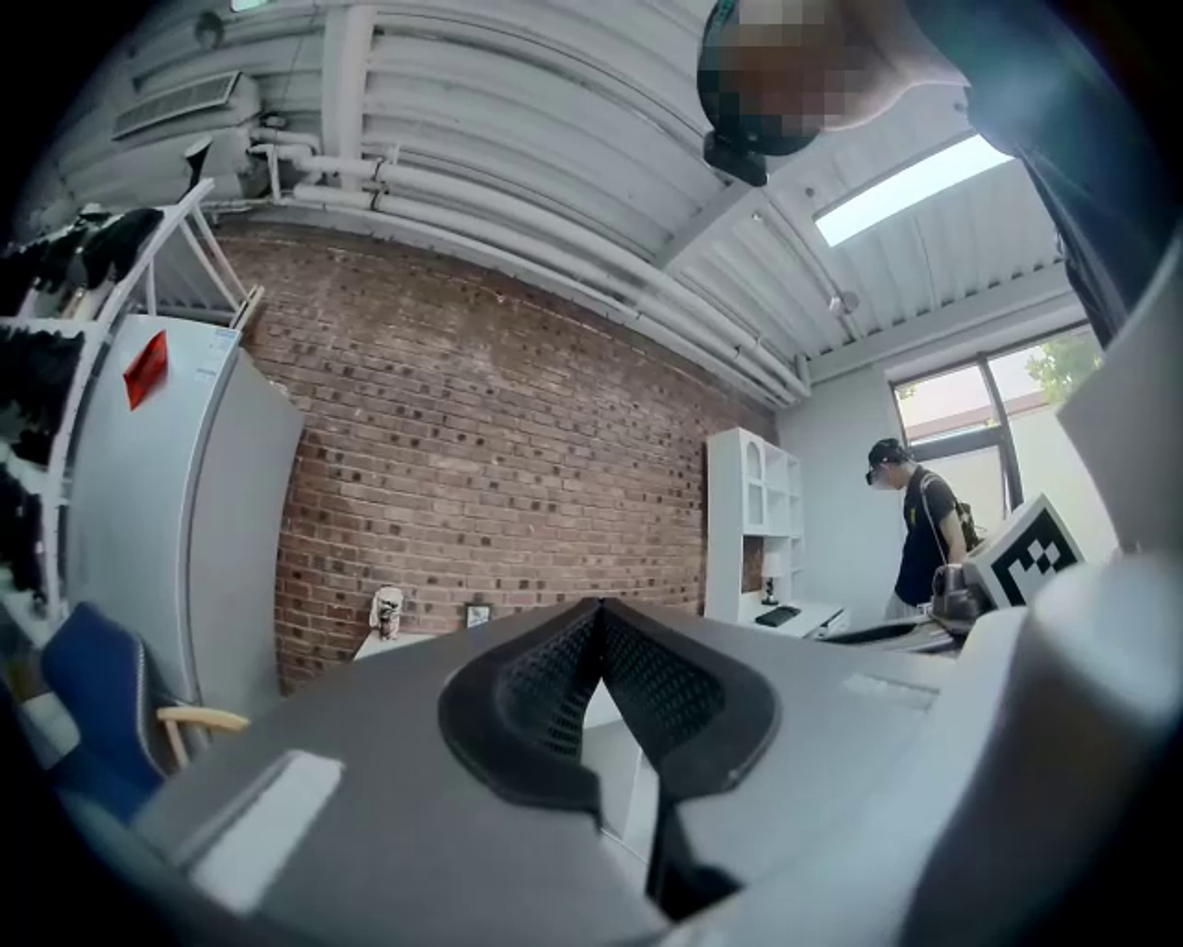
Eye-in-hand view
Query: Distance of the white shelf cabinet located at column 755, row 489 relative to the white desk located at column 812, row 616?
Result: 0.89 m
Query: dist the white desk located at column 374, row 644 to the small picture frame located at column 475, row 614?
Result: 0.38 m
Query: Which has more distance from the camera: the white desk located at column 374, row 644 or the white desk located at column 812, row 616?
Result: the white desk located at column 812, row 616
